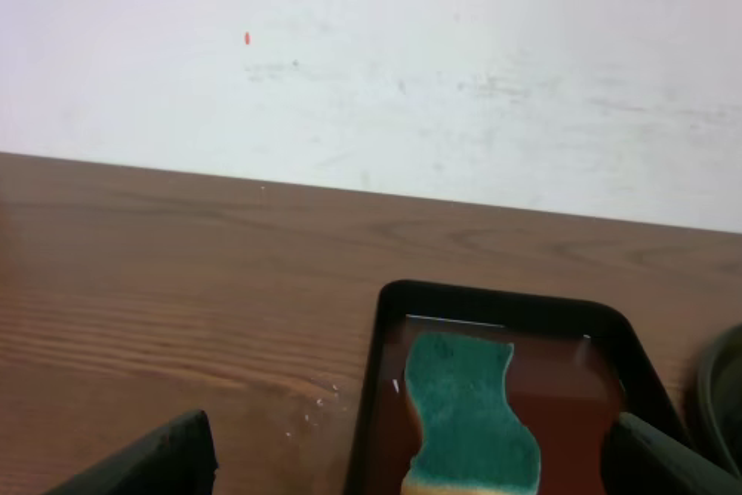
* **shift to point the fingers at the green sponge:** Right: 3.6 cm / down: 13.1 cm
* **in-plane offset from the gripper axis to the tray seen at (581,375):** Right: 12.8 cm / down: 15.7 cm
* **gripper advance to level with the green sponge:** 11.1 cm
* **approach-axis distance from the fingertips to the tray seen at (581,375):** 21.5 cm
